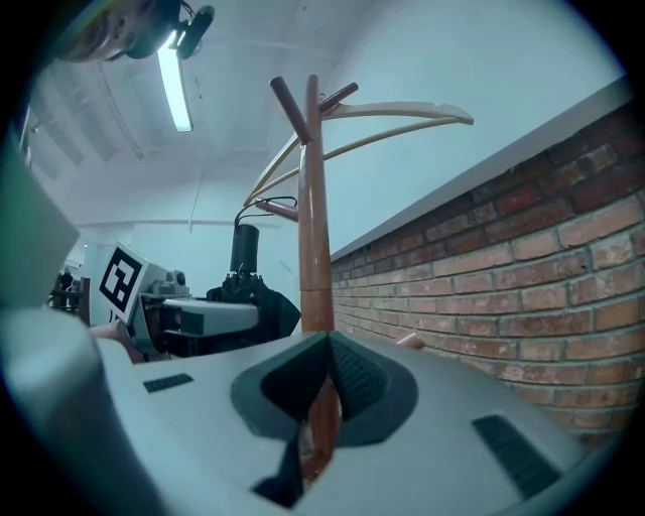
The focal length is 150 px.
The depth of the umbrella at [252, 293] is 144 mm.
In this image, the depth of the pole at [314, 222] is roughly 154 mm.
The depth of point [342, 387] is 77 mm.
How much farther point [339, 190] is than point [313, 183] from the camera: 623 mm.
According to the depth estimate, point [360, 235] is 600 mm from the camera.
